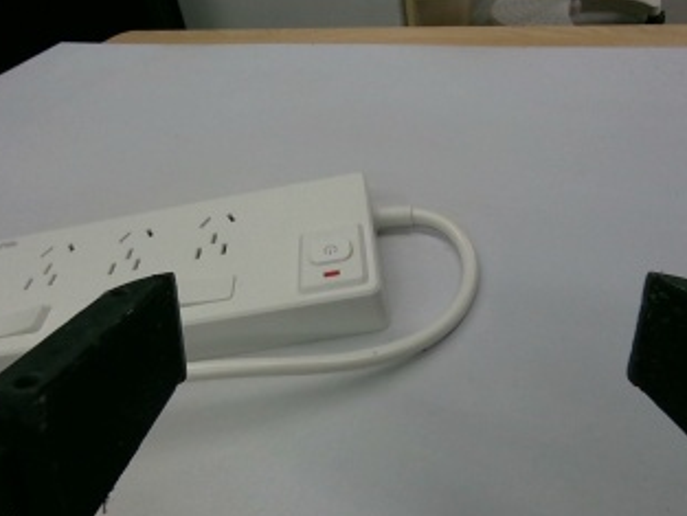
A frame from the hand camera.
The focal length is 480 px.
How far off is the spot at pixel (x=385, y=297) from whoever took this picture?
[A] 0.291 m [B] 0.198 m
[B] 0.198 m

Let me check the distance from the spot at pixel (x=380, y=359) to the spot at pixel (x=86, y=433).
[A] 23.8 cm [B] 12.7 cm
[B] 12.7 cm

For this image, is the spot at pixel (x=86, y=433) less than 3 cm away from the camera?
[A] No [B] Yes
[A] No

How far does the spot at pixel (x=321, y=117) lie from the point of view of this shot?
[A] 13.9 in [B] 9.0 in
[A] 13.9 in

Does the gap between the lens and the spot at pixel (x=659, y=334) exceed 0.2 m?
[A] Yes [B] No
[B] No

